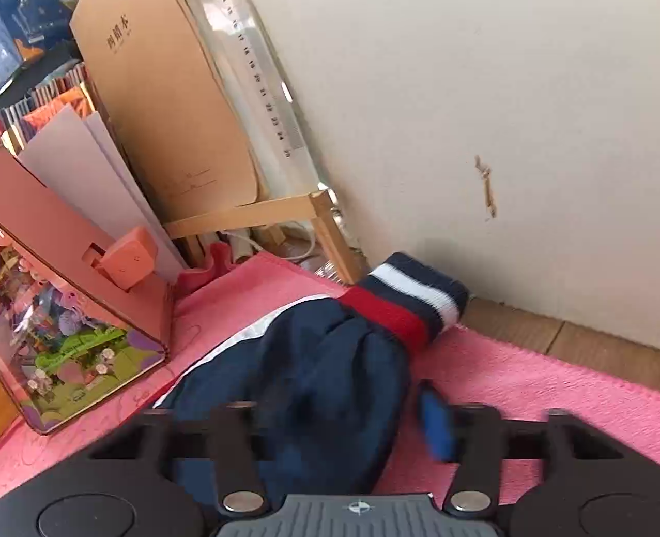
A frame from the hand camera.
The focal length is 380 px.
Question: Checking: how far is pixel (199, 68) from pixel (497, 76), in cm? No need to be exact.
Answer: 19 centimetres.

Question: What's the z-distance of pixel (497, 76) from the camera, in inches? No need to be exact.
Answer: 5 inches.

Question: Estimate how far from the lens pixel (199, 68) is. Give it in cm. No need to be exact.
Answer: 22 centimetres.

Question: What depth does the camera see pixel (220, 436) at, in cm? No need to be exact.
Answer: 8 centimetres.

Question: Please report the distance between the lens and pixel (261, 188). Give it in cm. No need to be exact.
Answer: 25 centimetres.

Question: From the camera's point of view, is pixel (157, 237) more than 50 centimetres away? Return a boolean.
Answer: False

